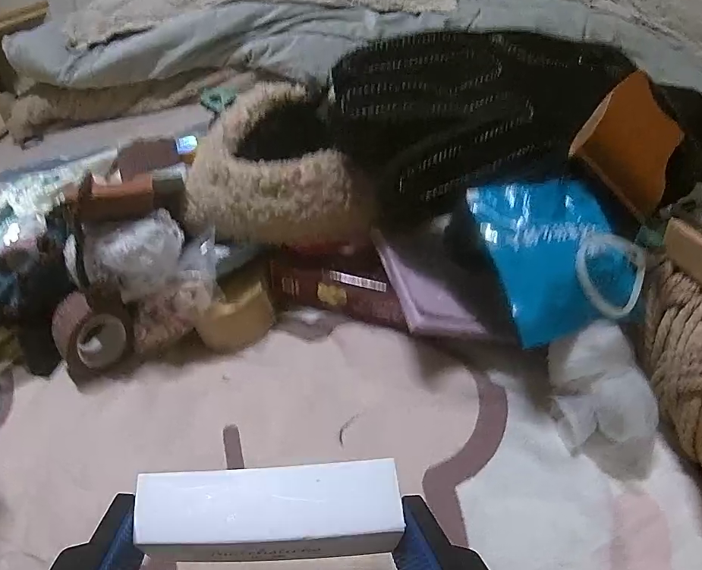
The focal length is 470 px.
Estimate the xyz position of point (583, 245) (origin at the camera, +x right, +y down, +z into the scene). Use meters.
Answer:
(0.084, -0.018, 0.155)

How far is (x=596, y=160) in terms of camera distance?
0.179 metres

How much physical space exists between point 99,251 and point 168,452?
0.333 feet

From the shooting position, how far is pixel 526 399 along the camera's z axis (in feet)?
0.582

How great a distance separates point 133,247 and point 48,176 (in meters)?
0.183

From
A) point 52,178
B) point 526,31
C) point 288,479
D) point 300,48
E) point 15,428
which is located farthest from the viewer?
point 300,48

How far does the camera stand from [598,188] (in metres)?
0.185

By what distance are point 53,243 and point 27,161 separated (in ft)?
1.852

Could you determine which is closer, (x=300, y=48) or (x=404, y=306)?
(x=404, y=306)

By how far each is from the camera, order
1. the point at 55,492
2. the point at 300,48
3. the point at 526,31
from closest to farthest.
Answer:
the point at 55,492, the point at 526,31, the point at 300,48

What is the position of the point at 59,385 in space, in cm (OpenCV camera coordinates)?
(-15.6, 4.9, 21.4)

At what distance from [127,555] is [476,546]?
10.8 cm

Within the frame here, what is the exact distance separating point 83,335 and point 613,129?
26.8 centimetres

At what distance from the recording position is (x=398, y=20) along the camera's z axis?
24.75 inches

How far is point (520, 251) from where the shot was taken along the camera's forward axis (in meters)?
0.163

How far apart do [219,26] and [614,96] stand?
0.630 metres

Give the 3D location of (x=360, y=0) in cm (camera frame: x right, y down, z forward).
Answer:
(3.5, -44.4, 63.2)

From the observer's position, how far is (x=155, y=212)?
21.5cm

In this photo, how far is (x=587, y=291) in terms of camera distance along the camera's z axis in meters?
0.148

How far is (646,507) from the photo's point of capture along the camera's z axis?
0.437ft

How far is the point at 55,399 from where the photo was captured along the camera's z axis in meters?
0.205

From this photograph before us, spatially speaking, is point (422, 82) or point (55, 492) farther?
point (422, 82)

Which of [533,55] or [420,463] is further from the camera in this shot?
[533,55]
